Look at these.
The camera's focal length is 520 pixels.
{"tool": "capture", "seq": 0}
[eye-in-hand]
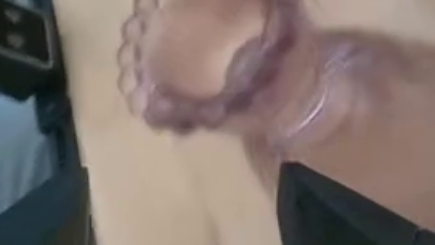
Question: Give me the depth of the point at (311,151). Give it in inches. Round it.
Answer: 7 inches

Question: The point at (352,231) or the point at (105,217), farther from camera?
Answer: The point at (105,217)

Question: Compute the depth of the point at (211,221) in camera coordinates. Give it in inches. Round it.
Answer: 8 inches

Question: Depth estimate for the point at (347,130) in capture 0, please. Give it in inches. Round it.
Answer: 7 inches

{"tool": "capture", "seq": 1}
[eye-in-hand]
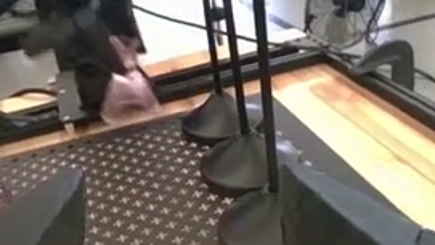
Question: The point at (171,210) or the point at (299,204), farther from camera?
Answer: The point at (171,210)

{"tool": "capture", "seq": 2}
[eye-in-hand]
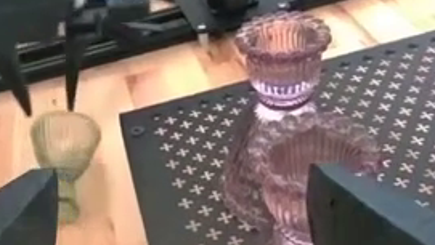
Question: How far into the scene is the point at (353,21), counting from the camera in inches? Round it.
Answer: 26 inches

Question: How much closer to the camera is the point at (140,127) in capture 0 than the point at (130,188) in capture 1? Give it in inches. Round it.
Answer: 6 inches

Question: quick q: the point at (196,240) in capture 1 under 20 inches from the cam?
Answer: Yes

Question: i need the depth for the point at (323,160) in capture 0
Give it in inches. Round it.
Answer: 7 inches

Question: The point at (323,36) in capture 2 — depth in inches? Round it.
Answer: 9 inches

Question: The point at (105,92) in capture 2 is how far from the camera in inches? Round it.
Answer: 24 inches

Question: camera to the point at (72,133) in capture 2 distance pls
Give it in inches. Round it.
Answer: 20 inches

